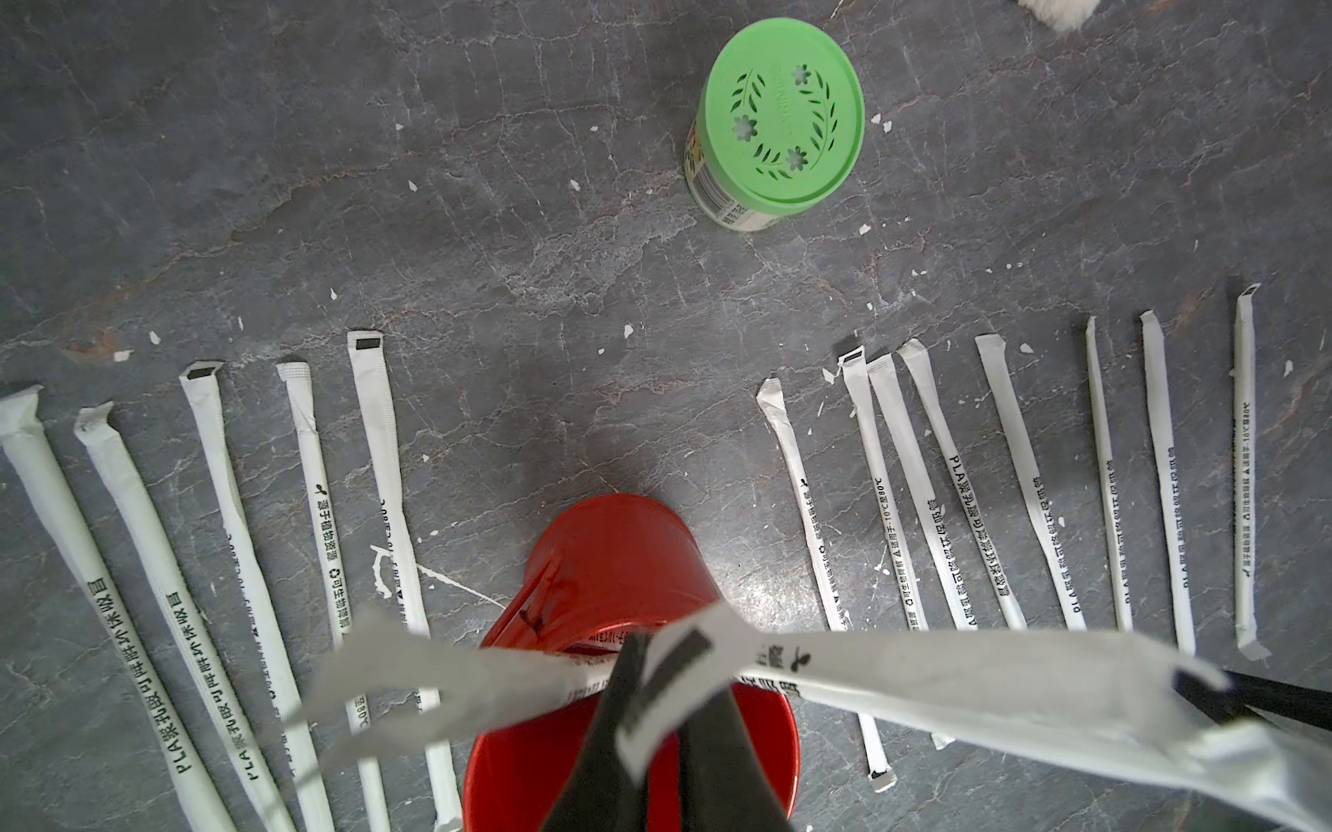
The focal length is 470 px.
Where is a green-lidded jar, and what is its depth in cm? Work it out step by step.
Position in the image: (779, 125)
Endpoints: (700, 103), (857, 155)
Apparent size = √((857 − 700)² + (155 − 103)²) = 165 px
Physical size ≈ 6.8 cm
Distance from the camera = focal length × physical size / apparent size = 470 × 6.8 / 165 = 19.4 cm
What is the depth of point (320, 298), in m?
0.21
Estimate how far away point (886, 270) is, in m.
0.25
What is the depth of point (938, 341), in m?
0.26
